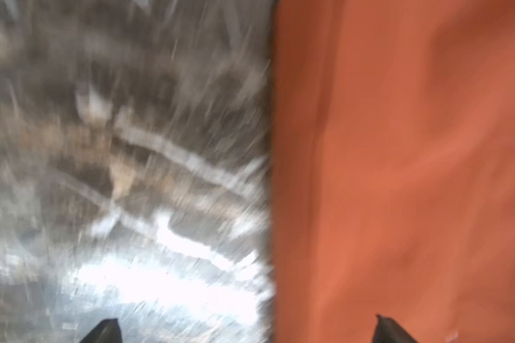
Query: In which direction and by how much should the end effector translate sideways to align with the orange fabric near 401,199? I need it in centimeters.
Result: Roughly 9.9cm right for the orange fabric near 401,199.
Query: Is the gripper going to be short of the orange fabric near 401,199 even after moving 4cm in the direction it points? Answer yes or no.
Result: Yes.
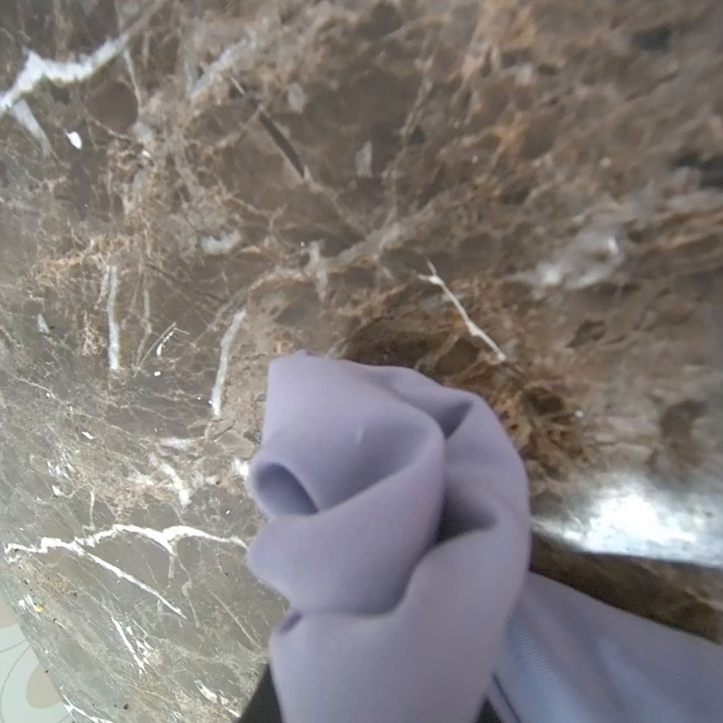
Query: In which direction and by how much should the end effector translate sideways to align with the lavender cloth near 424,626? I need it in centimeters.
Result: Roughly 0.9cm right for the lavender cloth near 424,626.
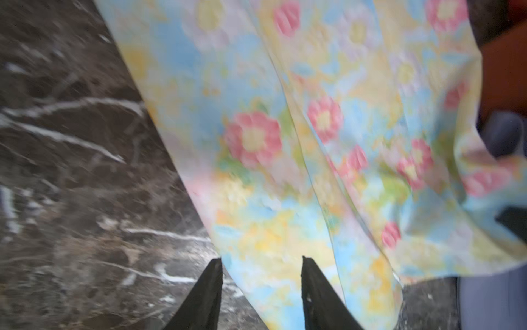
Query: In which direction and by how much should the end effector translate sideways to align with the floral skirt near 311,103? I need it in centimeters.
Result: Roughly 5.4cm right for the floral skirt near 311,103.
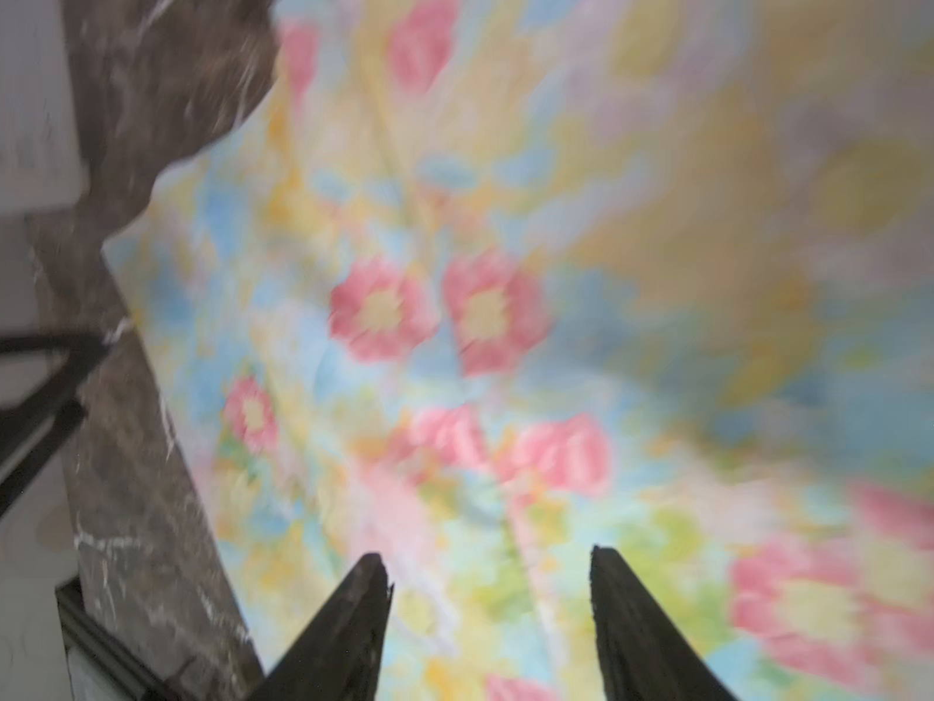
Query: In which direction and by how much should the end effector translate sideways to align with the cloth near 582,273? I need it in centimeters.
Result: Roughly 3.3cm right for the cloth near 582,273.
